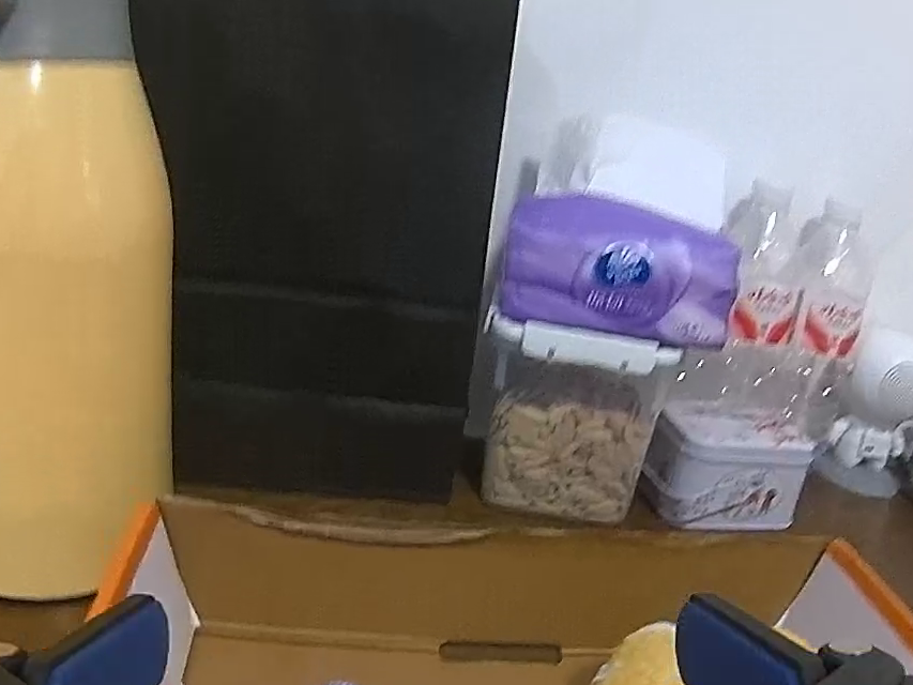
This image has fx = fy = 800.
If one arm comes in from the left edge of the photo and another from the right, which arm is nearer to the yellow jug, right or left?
Left.
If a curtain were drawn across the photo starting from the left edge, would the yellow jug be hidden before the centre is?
Yes.
